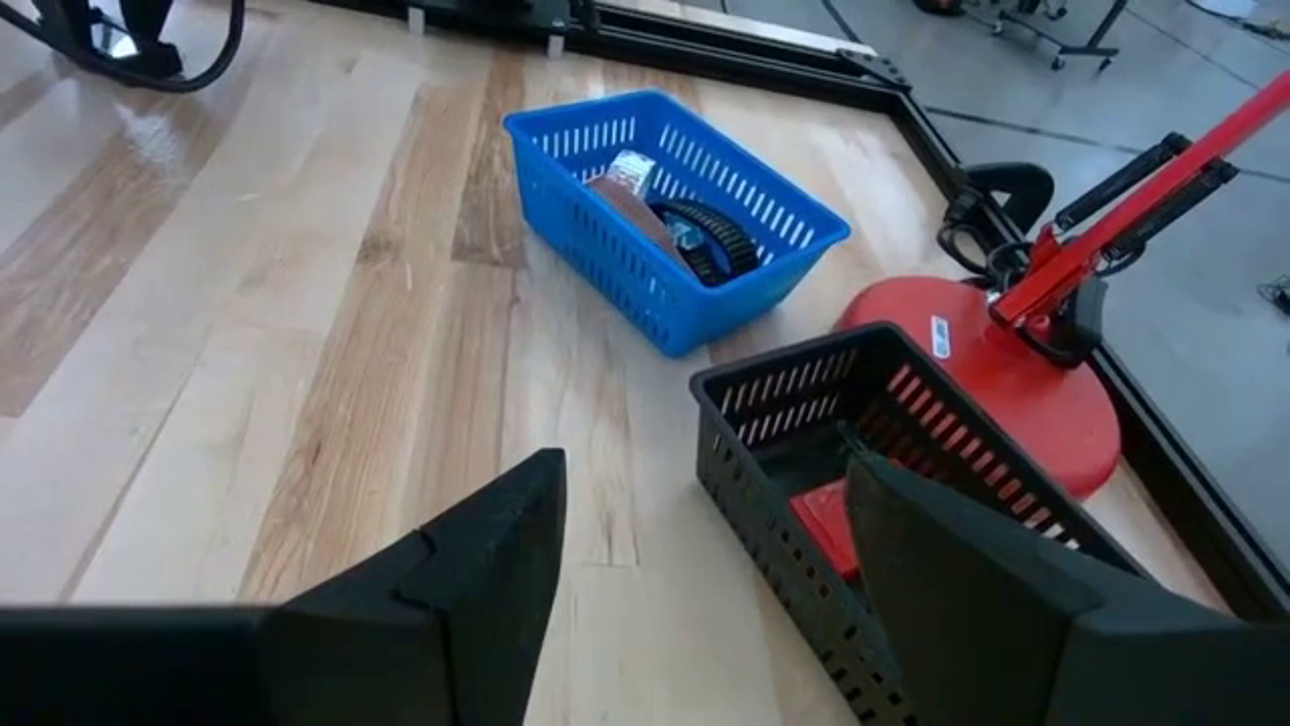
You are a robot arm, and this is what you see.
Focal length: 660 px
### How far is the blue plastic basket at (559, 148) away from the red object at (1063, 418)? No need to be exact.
around 294 millimetres

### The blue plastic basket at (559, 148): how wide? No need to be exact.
around 159 millimetres

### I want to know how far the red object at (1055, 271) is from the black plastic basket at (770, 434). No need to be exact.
around 151 millimetres

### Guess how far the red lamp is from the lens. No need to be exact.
around 341 millimetres

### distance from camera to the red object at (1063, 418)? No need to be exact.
around 317 millimetres

